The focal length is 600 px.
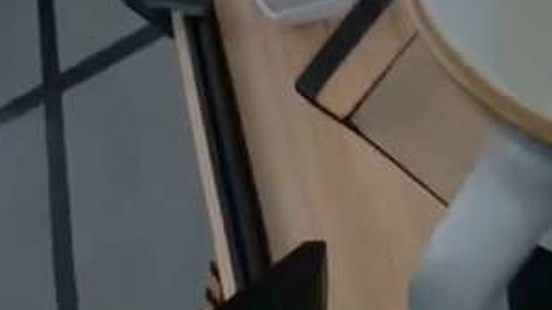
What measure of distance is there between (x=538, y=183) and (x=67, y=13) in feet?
6.746

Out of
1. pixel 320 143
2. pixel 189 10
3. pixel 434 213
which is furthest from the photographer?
pixel 189 10

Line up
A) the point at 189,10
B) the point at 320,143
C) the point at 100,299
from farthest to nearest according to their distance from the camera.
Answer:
the point at 100,299 → the point at 189,10 → the point at 320,143

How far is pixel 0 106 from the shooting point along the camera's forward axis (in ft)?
6.615

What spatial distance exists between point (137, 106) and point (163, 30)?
1.247 metres

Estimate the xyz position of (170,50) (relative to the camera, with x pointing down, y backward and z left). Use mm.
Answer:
(-284, -1704, 277)

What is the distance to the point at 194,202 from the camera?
1.513 m

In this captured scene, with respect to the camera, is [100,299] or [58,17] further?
[58,17]

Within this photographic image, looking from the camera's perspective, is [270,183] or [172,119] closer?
[270,183]

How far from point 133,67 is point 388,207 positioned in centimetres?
149.9

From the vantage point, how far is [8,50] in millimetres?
2083

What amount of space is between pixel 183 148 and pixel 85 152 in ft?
1.113

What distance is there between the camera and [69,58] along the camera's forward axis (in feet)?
6.285

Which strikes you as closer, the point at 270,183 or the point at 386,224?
the point at 386,224

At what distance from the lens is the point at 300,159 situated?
40.3 cm

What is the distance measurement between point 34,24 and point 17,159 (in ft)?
1.496

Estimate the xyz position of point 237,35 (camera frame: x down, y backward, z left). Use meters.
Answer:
(-0.089, -0.462, 0.027)

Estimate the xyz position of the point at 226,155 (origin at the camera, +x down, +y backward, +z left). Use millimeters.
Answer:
(1, -421, 32)

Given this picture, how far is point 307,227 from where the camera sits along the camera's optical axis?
0.386 metres

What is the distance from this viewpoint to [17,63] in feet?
6.671

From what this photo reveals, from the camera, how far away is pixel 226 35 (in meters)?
0.468

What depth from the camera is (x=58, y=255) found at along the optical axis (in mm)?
1695

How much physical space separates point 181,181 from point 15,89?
2.520 ft
